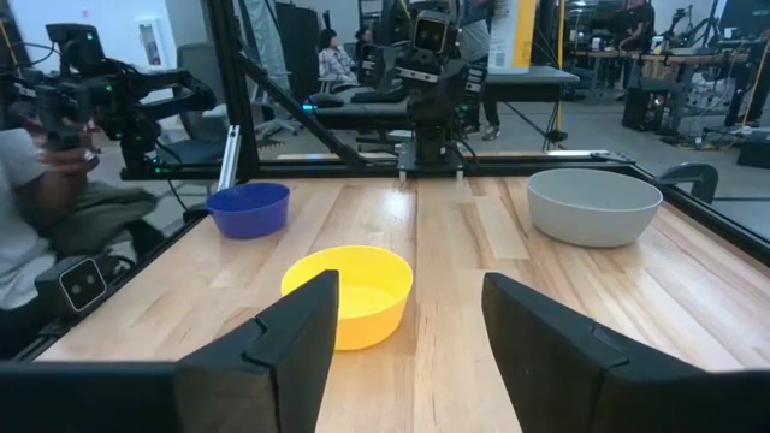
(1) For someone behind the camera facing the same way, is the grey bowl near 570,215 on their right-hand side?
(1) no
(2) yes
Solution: (2) yes
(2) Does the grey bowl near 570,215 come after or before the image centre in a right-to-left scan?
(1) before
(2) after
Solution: (1) before
